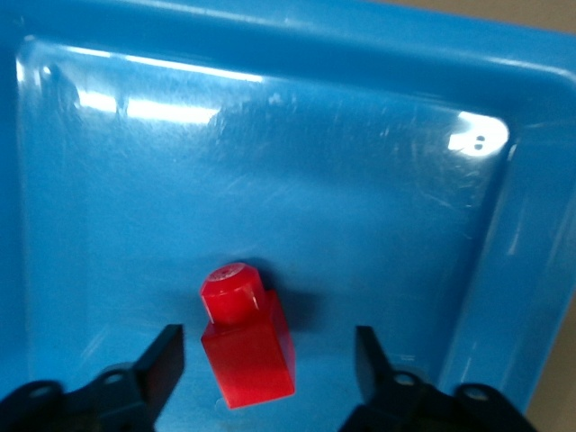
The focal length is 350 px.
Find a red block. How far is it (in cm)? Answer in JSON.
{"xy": [245, 346], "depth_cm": 14.4}
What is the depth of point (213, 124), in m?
0.150
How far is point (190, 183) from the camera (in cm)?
15.7
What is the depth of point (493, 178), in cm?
15.6
